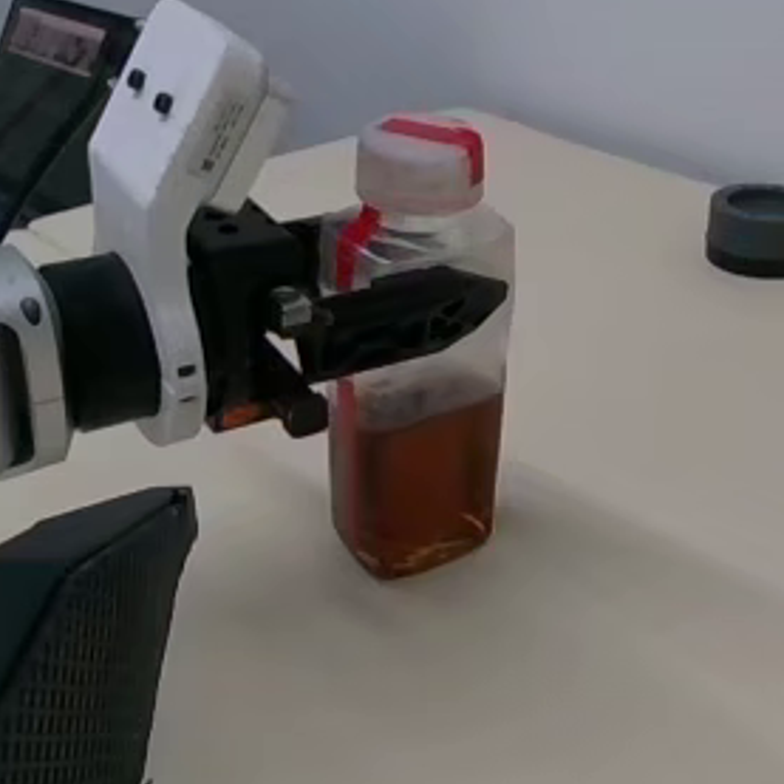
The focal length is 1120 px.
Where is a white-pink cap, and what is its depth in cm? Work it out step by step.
Location: (420, 159)
Endpoints: (358, 164), (482, 164)
Span in the image = 482 - 358 = 124 px
Actual span ≈ 3.5 cm
Depth = focal length · actual span / span in the image = 1120 · 3.5 / 124 = 31.6 cm
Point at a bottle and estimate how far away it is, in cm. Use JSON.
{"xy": [420, 423], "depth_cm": 35.8}
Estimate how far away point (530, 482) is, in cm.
45.1
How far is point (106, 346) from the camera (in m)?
0.294
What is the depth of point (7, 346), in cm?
27.6
